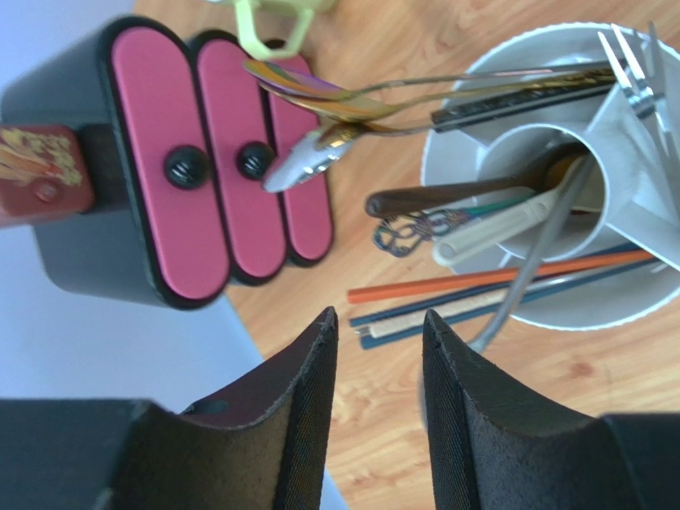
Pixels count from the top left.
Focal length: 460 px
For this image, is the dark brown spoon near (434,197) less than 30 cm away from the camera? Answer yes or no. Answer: Yes.
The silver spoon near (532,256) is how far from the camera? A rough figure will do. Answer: 21 cm.
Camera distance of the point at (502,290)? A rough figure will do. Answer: Roughly 25 cm from the viewpoint.
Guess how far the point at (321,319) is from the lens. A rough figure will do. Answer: The camera is 13 cm from the point at (321,319).
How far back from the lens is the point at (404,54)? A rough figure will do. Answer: About 36 cm.
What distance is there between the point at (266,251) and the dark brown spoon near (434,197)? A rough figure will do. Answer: Best guess: 21 cm.
